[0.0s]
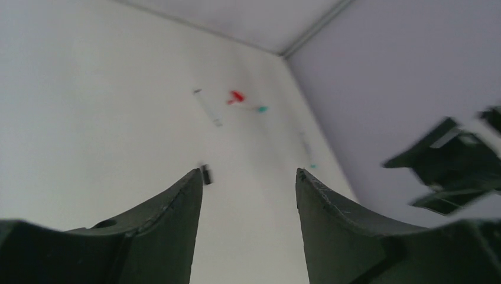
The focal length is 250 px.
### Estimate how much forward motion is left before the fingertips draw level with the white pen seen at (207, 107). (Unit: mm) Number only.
304

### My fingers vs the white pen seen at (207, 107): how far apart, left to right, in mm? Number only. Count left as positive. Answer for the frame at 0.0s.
87

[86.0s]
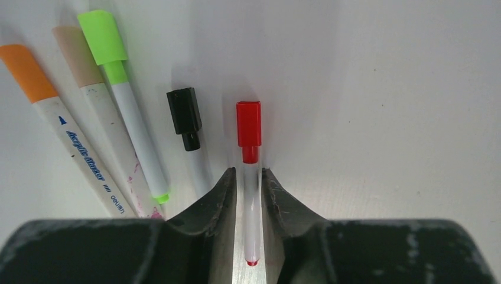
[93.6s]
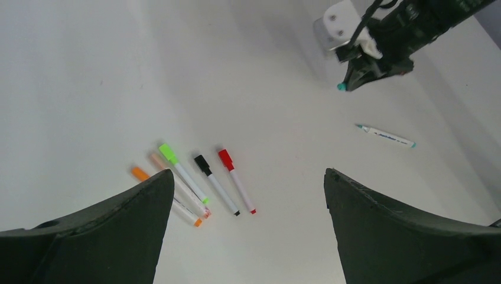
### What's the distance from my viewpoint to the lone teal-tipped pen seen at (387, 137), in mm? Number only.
461

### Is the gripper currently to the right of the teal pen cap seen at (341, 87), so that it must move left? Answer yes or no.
No.

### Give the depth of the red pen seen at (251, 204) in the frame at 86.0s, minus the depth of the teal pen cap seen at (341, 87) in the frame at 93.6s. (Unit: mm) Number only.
-257

